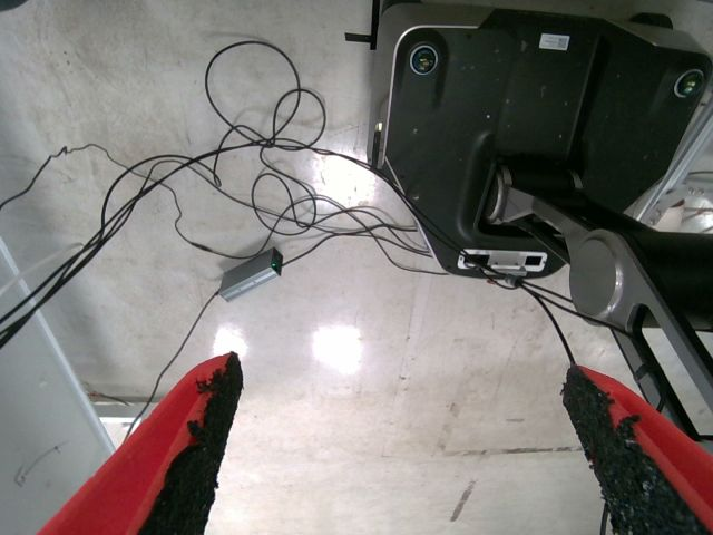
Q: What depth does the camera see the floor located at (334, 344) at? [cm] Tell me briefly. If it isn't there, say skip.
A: Somewhere near 166.9 centimeters.
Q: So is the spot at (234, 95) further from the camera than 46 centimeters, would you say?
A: Yes
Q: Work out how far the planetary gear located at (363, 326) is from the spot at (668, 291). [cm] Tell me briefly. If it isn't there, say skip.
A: skip
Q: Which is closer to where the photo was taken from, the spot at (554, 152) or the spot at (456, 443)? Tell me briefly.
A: The spot at (554, 152) is closer.
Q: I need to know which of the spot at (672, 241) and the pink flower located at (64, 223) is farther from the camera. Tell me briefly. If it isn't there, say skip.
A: skip
